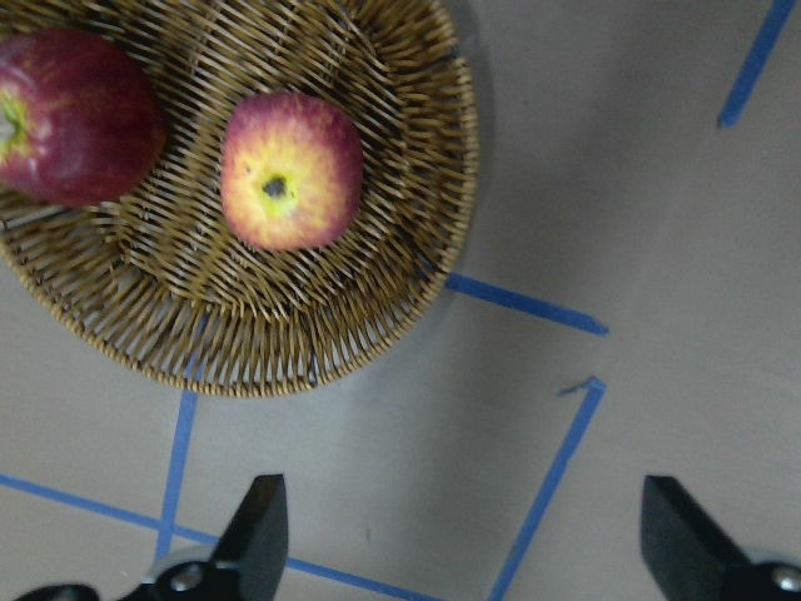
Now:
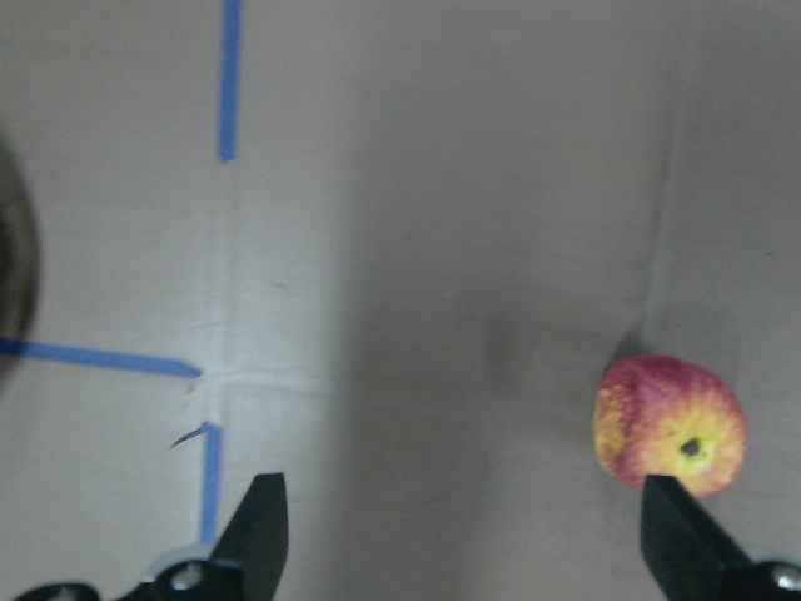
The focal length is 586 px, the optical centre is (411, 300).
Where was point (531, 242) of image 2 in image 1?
out of view
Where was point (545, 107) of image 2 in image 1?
out of view
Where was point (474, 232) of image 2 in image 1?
out of view
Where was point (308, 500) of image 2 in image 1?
[651, 449]
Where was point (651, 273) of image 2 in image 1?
out of view
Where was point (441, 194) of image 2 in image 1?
out of view
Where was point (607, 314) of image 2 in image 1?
out of view
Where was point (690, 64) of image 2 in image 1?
out of view
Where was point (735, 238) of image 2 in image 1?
out of view
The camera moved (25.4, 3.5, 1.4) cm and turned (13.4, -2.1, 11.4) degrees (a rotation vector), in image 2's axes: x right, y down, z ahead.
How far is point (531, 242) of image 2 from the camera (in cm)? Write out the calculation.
In image 1: out of view, so can't triangulate
Estimated depth ≈ 30.7 cm
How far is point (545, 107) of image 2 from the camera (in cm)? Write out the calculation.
In image 1: out of view, so can't triangulate
Estimated depth ≈ 29.5 cm
